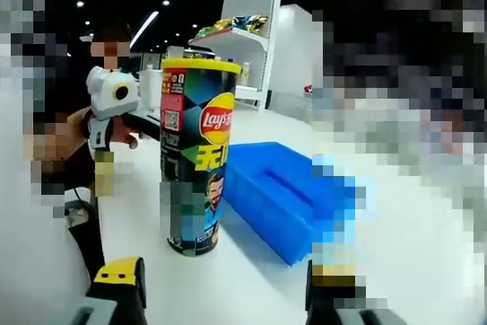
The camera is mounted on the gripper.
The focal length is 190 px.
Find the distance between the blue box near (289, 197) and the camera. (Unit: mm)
349 millimetres
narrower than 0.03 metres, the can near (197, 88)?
No
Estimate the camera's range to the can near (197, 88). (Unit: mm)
125 millimetres
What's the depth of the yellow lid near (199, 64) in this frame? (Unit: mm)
116 millimetres
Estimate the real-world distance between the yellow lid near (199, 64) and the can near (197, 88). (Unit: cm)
1.8 centimetres
